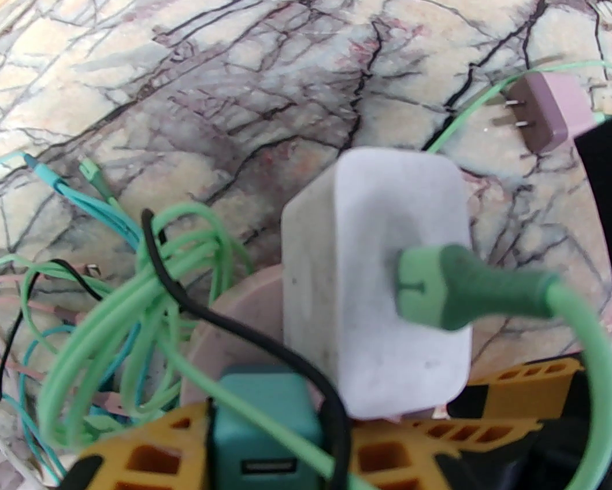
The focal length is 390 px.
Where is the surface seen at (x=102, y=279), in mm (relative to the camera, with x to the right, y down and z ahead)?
(-105, 19, 180)

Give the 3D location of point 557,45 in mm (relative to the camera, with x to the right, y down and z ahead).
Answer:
(184, -136, 197)

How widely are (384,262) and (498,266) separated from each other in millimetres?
127

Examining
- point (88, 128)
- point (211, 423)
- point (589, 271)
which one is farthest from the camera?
point (88, 128)

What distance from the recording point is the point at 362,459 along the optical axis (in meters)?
0.065

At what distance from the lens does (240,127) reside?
191mm

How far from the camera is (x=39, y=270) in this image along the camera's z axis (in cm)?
17.2

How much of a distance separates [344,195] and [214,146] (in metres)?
0.131

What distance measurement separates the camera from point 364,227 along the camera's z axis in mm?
78

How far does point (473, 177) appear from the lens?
0.603ft

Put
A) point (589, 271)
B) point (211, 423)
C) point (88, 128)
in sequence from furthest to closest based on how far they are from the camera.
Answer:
point (88, 128), point (589, 271), point (211, 423)

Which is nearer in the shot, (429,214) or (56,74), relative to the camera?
(429,214)

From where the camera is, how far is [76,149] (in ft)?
0.634

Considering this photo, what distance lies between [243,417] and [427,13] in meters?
0.238

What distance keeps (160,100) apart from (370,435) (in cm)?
19.7

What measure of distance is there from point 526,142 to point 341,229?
0.169 metres

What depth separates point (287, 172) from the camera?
0.613ft

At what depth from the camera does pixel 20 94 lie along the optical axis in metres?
0.203

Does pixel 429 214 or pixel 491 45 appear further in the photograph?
pixel 491 45

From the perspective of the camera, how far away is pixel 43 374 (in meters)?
0.171

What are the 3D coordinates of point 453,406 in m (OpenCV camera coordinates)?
(0.068, 0.072, 0.152)

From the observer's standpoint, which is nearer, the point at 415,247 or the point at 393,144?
the point at 415,247

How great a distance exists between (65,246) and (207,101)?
113 millimetres
